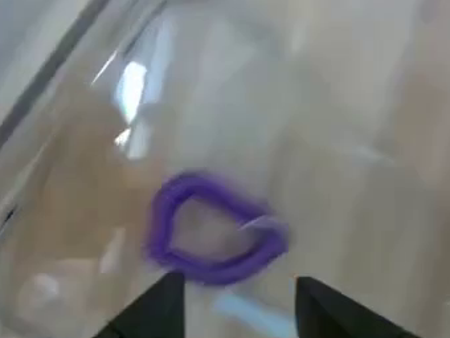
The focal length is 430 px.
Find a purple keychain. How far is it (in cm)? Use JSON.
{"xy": [191, 186], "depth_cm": 16.5}
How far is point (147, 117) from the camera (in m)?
0.15
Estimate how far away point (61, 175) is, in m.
0.15
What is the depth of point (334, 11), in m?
0.17
